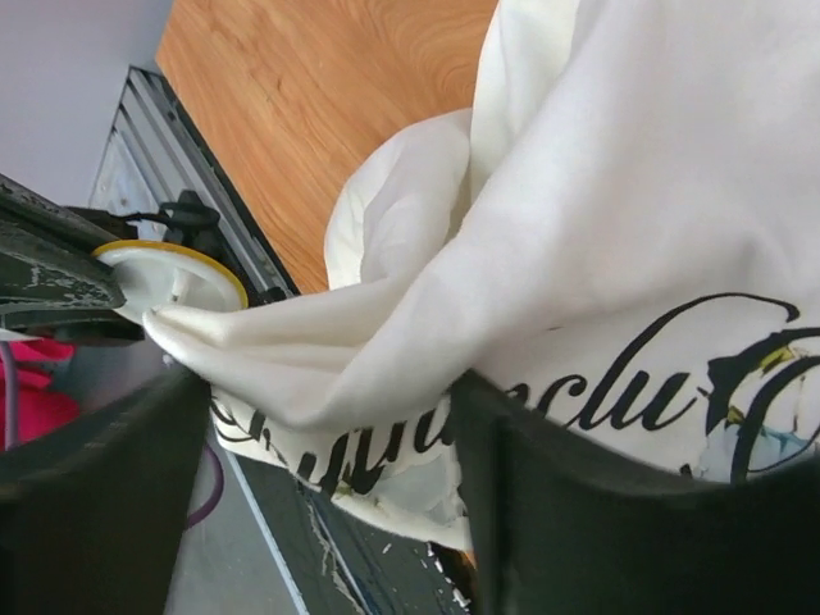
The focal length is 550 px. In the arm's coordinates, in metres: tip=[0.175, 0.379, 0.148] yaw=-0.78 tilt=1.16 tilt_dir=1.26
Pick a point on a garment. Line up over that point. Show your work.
Garment: pixel (516, 269)
Where the gripper would land: (556, 360)
Offset right in the picture ≈ 0.059 m (measured in the arm's xy plane; from this camera angle, the point appears left of the landing spot)
Offset up in the picture ≈ 0.020 m
Picture right, in the arm's axes = (cos(yaw), sin(yaw)) = (cos(-0.78), sin(-0.78)) = (0.711, -0.703)
Picture up, in the arm's axes = (-sin(yaw), cos(yaw)) = (0.703, 0.711)
Move = offset right × picture right + offset up × picture up = 0.059 × (0.711, -0.703) + 0.020 × (0.703, 0.711) = (0.056, -0.027) m
Target = tip + move = (0.175, 0.379) + (0.056, -0.027) = (0.231, 0.352) m
Distance to move = √(0.056² + (-0.027)²) = 0.062 m
Already lined up (within 0.02 m)? 0.062 ≥ 0.02, so no
